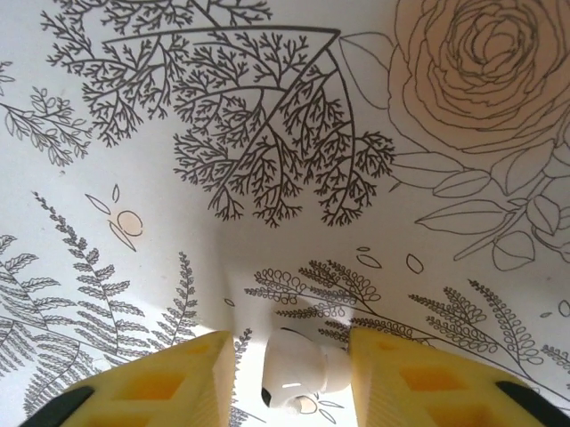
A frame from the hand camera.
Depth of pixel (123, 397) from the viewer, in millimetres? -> Roughly 62 millimetres.
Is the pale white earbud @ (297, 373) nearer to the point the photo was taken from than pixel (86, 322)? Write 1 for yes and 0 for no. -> 1
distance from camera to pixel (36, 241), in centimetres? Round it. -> Roughly 10 centimetres.
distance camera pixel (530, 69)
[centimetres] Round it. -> Roughly 6 centimetres.
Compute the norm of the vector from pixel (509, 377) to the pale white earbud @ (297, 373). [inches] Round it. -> Roughly 2 inches.
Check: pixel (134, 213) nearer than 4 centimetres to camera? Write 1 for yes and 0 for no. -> 0
